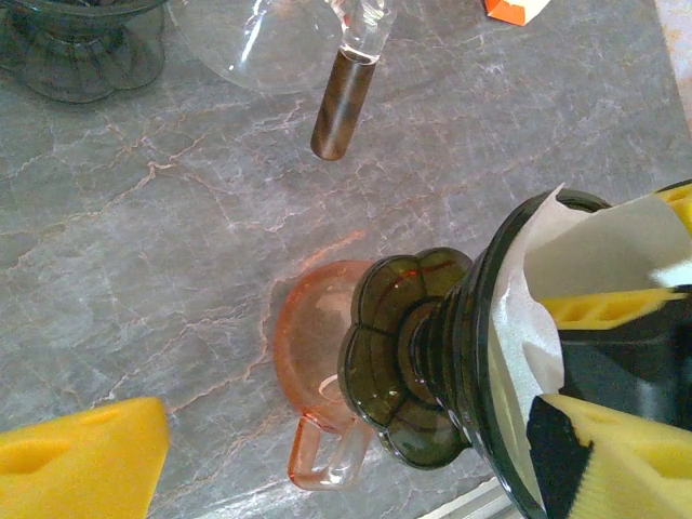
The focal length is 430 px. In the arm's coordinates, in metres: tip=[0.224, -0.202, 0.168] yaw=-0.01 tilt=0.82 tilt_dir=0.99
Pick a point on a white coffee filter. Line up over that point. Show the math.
White coffee filter: pixel (584, 243)
Where the gripper would land: (203, 380)
Error right in the image ≈ 0.071 m
Error up in the image ≈ 0.044 m
Image right, in the arm's axes = (cos(yaw), sin(yaw)) = (cos(-0.01), sin(-0.01)) = (1.000, -0.010)
Image up, in the arm's axes = (-sin(yaw), cos(yaw)) = (0.010, 1.000)
Move = error right × image right + error up × image up = 0.071 × (1.000, -0.010) + 0.044 × (0.010, 1.000) = (0.071, 0.043) m
Goal = tip + move = (0.224, -0.202) + (0.071, 0.043) = (0.295, -0.159) m
Distance to move = √(0.071² + 0.043²) = 0.083 m
Lined up before moving (within 0.02 m)? 0.083 ≥ 0.02, so no
